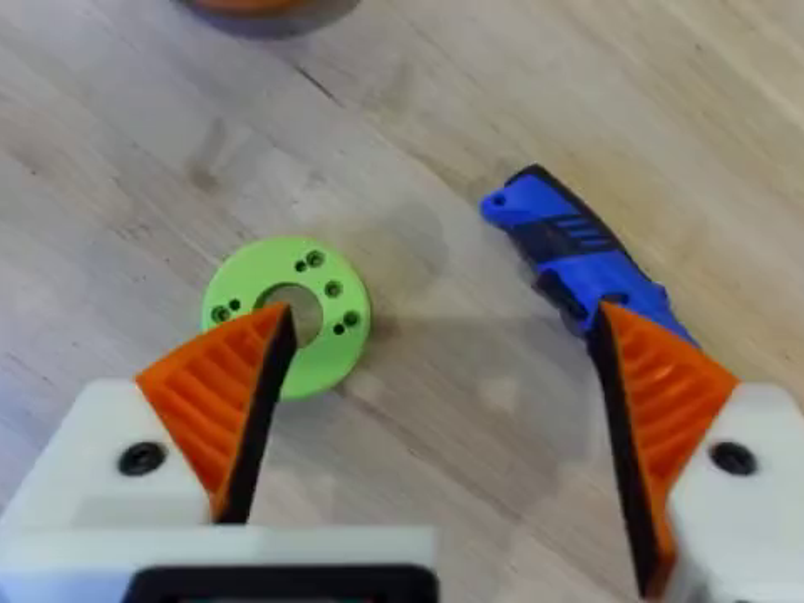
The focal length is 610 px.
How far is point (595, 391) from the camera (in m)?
0.38
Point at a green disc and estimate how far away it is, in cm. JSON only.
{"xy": [250, 277], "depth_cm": 32.7}
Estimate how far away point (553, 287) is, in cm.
35.3
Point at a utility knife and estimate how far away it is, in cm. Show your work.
Pixel: (583, 267)
Edge pixels: (553, 304), (619, 242)
Size in the image = √((619 - 553)² + (304 - 242)²) = 91 px
Actual size ≈ 5.1 cm
Depth = focal length × actual size / size in the image = 610 × 5.1 / 91 = 34.2 cm
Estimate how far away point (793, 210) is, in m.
0.41
